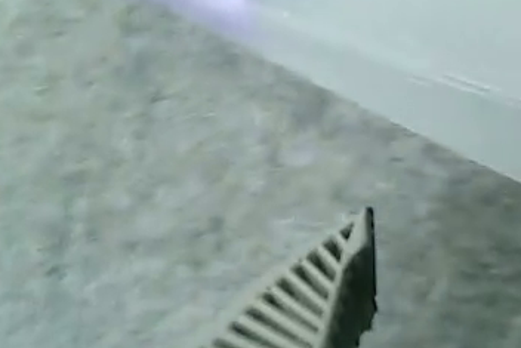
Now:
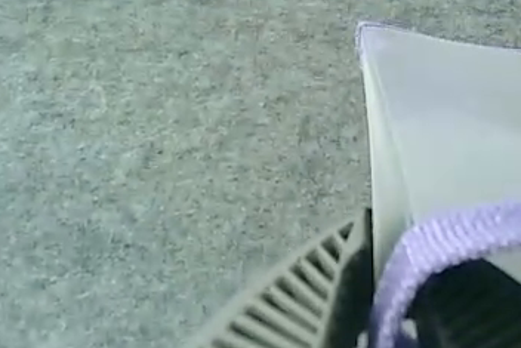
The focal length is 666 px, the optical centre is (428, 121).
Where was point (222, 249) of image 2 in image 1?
[35, 178]
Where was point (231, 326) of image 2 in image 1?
on the gripper
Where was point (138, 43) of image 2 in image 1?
out of view
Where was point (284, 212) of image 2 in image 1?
[111, 124]
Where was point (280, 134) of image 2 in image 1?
[96, 29]
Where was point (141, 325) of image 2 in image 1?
out of view
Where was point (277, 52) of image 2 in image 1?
out of view
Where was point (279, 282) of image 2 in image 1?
on the gripper
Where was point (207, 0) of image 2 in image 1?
out of view
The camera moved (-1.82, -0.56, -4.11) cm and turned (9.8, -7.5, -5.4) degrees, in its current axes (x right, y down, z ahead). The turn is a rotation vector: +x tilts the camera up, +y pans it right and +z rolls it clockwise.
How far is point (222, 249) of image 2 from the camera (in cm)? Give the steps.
In image 1: (35, 178)
Lens distortion: small
With the camera's turn undone = (35, 178) rotated by (-9.8, 7.5, 5.4) degrees = (128, 256)
Parallax in x = 128 - 222 = -94 px
Pixels from centre = 128 - 428 = -300 px
Depth = (focal length × move right - pixels from centre × move ahead) / parallax = (666 × (-1.82) - (-300) × (-4.11)) / (-94) = (-1212.12 - 1233) / (-94) = -2445.12 / (-94) = 26.0 cm
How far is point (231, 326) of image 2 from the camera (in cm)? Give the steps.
In image 1: it moves with the camera, so can't triangulate
Depth ≈ 9.3 cm
